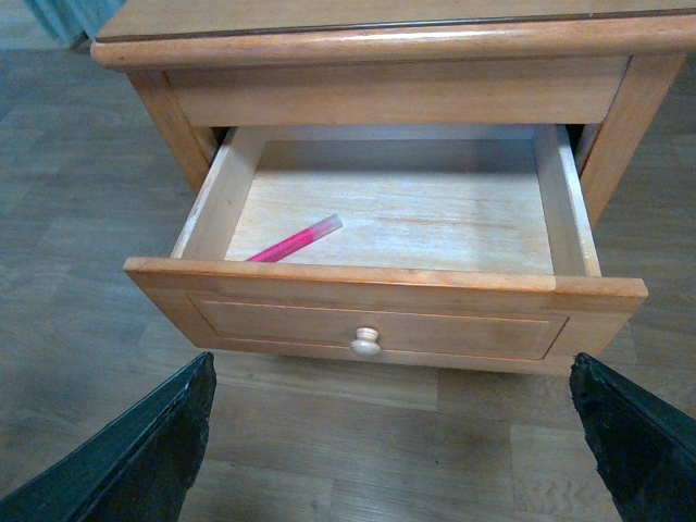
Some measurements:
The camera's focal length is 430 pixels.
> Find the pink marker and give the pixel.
column 295, row 238
